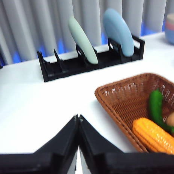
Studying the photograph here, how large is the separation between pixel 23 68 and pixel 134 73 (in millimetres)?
451

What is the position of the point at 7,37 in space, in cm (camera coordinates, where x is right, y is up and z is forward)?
(-33.9, 21.0, 71.0)

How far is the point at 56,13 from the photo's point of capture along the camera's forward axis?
747 millimetres

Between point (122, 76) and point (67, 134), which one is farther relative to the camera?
point (122, 76)

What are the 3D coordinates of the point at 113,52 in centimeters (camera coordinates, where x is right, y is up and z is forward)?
(11.2, 14.8, 73.1)

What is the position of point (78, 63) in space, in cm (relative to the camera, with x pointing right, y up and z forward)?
(-3.5, 9.6, 68.0)

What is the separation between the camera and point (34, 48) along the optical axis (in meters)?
0.766

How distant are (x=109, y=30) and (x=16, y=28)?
0.382 meters

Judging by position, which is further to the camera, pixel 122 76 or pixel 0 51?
pixel 0 51

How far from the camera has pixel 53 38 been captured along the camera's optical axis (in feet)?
2.560

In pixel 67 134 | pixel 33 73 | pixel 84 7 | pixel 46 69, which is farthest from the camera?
pixel 84 7

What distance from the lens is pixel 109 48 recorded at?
2.472ft

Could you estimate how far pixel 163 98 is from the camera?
1.523 feet

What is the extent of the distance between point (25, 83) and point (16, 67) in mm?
151

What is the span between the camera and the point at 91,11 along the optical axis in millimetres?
773

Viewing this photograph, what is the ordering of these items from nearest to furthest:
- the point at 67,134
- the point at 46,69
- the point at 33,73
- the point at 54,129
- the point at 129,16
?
the point at 67,134
the point at 54,129
the point at 46,69
the point at 33,73
the point at 129,16

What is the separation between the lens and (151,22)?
36.81 inches

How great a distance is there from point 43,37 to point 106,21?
299mm

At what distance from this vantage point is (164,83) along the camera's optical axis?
46.1 cm

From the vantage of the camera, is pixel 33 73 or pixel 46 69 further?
pixel 33 73

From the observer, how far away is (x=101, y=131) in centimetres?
41.8

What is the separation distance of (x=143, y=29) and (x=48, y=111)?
2.392 ft

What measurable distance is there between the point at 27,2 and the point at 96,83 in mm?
432
